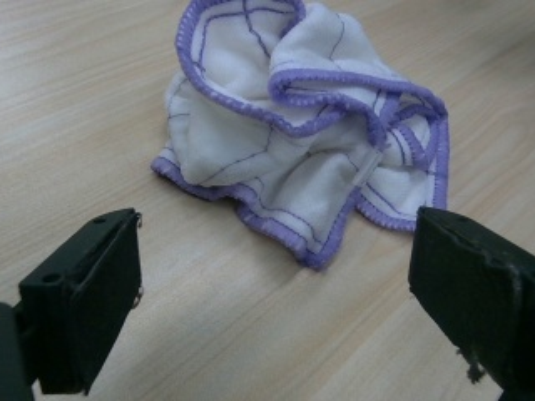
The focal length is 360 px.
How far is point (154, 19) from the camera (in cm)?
22.2
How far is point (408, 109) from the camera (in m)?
0.174
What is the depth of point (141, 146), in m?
0.166
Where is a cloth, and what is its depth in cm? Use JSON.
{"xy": [310, 136], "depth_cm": 13.0}
